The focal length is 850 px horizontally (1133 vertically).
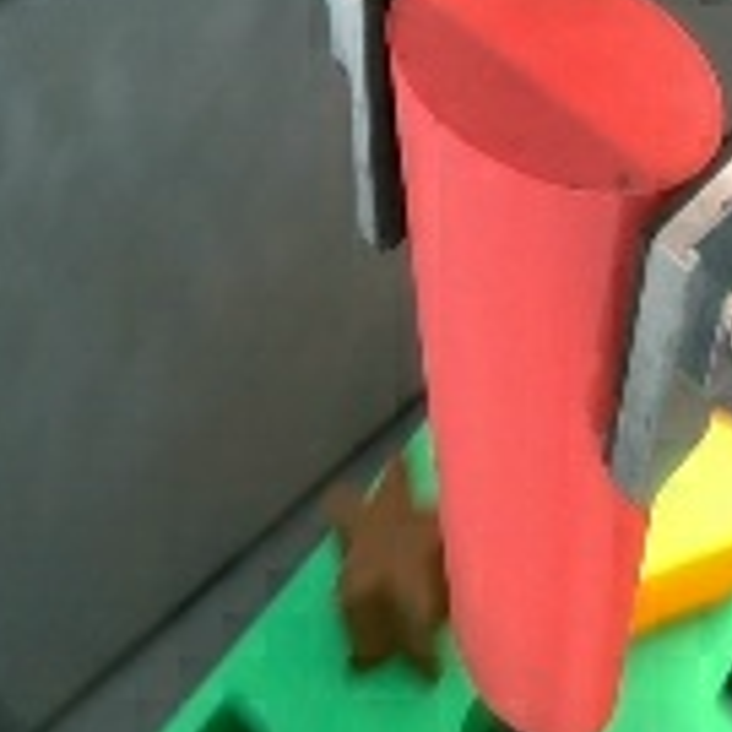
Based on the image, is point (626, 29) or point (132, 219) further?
point (132, 219)

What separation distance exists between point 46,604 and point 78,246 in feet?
0.40

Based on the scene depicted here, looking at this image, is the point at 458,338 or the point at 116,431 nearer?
the point at 458,338

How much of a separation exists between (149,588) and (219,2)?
206mm

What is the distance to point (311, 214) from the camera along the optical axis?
1.408 ft

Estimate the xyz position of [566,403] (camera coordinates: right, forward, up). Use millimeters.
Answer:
(36, 150, -5)

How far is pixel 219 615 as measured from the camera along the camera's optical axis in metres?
0.41

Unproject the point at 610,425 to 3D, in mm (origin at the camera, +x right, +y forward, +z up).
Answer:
(46, 156, -8)

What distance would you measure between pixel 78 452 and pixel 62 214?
0.08 meters

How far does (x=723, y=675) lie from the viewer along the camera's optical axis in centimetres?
31.3

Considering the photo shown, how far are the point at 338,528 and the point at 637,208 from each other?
210mm

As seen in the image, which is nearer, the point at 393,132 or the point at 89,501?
the point at 393,132

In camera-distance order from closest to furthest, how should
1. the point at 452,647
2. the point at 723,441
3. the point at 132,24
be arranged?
the point at 723,441
the point at 452,647
the point at 132,24

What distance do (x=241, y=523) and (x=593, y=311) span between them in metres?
0.31

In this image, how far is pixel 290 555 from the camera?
42.4cm

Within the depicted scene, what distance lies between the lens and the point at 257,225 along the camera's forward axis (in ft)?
1.38

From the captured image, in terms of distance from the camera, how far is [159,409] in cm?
40.8

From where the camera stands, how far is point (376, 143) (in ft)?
0.51

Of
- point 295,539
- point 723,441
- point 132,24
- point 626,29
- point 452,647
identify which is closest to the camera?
point 626,29

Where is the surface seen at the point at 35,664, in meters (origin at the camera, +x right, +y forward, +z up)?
(-0.149, 0.394, -0.102)

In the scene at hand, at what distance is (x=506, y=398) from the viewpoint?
153 mm

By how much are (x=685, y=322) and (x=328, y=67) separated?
0.33m

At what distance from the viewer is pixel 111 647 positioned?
40.5cm
